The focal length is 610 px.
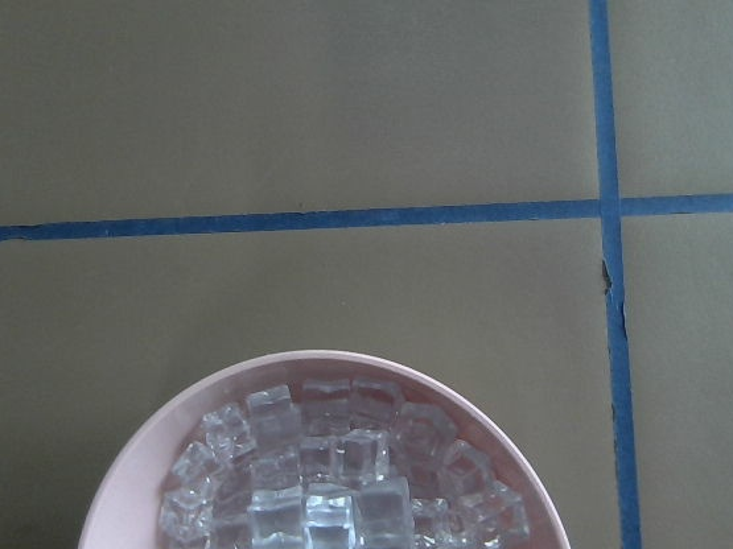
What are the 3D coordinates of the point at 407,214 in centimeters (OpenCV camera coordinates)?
(2.3, -3.4, 34.8)

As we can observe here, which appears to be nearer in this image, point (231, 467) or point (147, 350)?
point (231, 467)

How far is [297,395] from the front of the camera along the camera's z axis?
0.294m

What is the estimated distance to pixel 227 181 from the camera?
36.0 cm

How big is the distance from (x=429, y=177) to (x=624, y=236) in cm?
11.2

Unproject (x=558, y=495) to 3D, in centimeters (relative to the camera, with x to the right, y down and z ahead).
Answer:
(10.4, 12.0, 33.2)

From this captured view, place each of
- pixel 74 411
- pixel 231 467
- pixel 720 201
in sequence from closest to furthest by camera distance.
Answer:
pixel 231 467 < pixel 720 201 < pixel 74 411

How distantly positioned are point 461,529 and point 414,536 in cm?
2.2

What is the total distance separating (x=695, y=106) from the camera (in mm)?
337

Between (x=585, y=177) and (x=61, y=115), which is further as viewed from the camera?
(x=61, y=115)

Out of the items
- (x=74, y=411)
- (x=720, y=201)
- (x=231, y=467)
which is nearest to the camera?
(x=231, y=467)

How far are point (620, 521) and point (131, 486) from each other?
0.249 m

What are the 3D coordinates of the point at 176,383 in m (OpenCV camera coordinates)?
(-0.110, 0.063, 0.355)

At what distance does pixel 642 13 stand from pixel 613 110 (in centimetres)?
5.9

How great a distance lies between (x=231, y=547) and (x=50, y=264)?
0.652 ft

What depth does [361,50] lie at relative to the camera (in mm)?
357

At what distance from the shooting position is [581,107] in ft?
1.123

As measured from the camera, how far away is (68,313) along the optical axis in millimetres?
365

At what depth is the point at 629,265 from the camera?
1.099 ft

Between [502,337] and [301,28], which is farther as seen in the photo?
[301,28]

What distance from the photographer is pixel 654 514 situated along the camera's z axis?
326 millimetres

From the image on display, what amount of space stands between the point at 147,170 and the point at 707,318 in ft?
1.080

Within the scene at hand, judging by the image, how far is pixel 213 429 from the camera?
11.54 inches
